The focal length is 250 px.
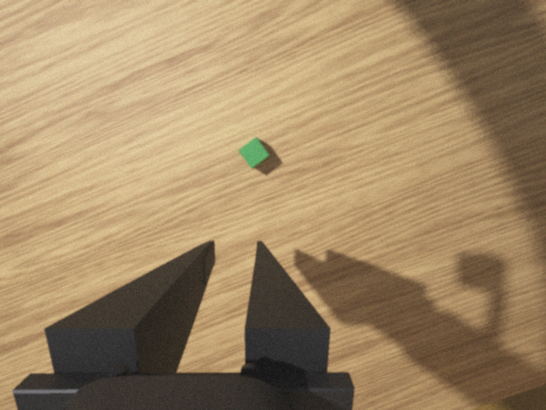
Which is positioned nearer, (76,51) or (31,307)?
(76,51)

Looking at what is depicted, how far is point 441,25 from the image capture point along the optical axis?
237mm

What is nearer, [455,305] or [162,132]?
[162,132]

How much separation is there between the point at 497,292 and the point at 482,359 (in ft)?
0.317

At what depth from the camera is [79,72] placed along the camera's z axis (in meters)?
0.232

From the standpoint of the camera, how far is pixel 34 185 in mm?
253

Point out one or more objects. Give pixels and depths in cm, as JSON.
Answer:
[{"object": "block", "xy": [253, 152], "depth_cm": 23.4}]

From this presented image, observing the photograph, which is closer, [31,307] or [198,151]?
[198,151]

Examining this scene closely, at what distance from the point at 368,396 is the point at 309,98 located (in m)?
0.378

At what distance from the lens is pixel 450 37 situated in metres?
0.240

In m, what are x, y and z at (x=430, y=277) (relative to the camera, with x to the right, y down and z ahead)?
(0.186, 0.085, 0.297)

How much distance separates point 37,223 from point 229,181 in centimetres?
20.5

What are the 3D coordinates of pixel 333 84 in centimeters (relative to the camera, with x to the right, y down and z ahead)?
(5.8, -11.7, 24.4)

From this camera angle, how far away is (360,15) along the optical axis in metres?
0.232

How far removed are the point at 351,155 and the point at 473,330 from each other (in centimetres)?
27.7

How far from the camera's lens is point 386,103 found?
9.86 inches

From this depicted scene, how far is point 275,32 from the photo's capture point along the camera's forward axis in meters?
0.232

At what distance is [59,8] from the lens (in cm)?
22.0
